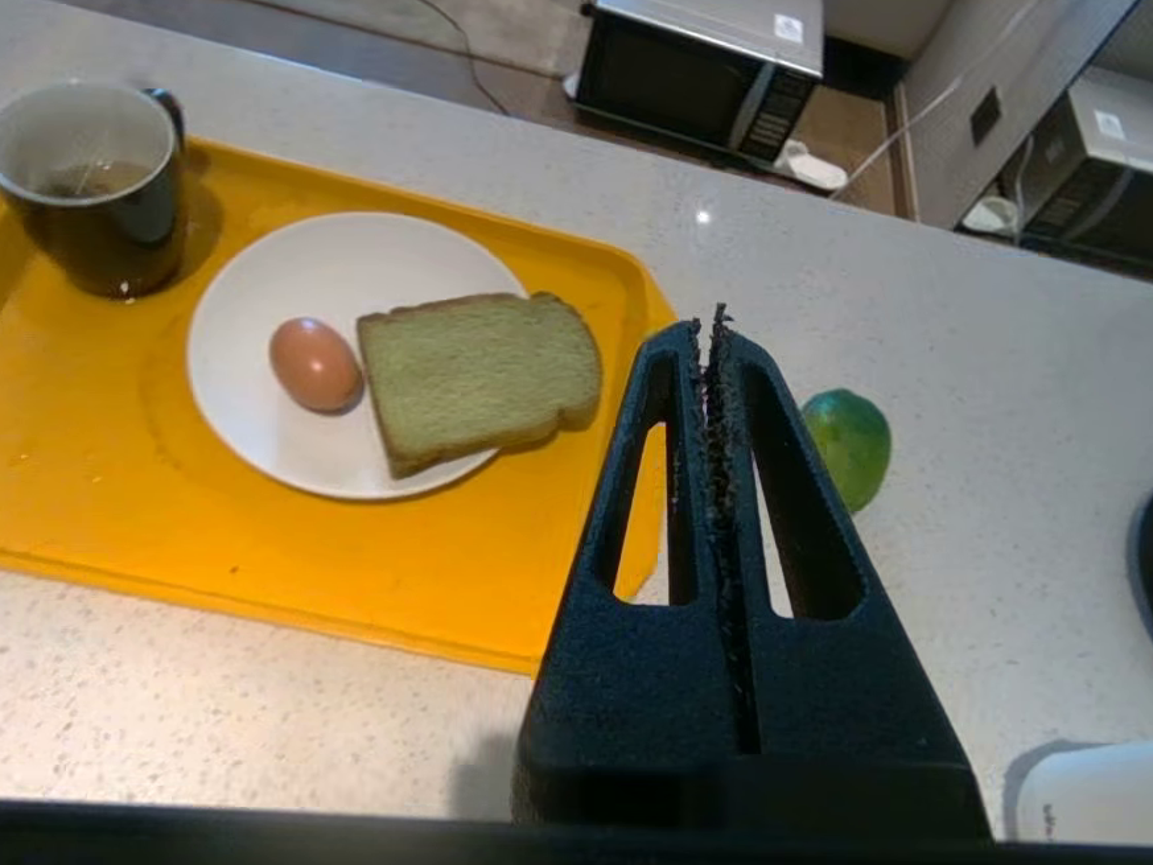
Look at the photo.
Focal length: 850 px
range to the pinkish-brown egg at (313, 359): 461 millimetres
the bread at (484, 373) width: 132 millimetres
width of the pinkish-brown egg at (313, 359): 57 millimetres
